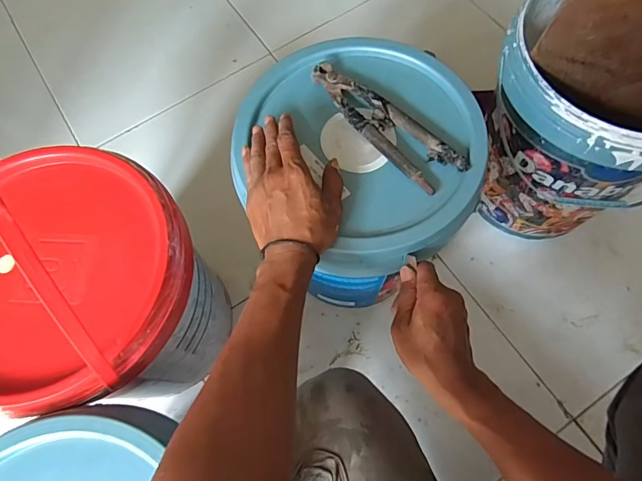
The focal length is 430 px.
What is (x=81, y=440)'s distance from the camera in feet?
1.354

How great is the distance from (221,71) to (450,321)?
84.9cm

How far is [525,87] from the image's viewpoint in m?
0.557

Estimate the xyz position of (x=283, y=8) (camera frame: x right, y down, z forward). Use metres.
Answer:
(-0.096, -0.600, 1.114)

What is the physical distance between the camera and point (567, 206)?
703 mm

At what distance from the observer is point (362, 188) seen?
51.2cm

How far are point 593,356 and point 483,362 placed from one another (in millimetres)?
188

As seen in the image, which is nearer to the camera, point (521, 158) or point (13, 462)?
point (13, 462)

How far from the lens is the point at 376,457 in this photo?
470mm

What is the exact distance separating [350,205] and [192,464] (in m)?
0.321

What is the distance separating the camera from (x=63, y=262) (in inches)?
18.83

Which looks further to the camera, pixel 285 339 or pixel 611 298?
pixel 611 298

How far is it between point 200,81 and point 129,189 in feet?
1.945

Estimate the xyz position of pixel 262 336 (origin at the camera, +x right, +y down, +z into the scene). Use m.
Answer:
(-0.048, 0.078, 0.352)

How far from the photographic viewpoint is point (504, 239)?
0.831m

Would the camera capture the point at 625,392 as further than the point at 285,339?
Yes

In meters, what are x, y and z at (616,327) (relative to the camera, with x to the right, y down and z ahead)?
(0.532, 0.156, 0.776)

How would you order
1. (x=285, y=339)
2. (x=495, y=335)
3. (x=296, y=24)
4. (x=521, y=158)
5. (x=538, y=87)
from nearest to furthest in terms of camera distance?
(x=285, y=339), (x=538, y=87), (x=521, y=158), (x=495, y=335), (x=296, y=24)

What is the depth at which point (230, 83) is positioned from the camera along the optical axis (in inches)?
39.58

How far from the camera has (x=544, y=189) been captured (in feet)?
2.205

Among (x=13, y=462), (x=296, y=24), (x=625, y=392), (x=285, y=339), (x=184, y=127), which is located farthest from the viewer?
(x=296, y=24)

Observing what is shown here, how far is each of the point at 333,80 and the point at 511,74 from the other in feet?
0.796

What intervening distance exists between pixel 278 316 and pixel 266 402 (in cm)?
7.4
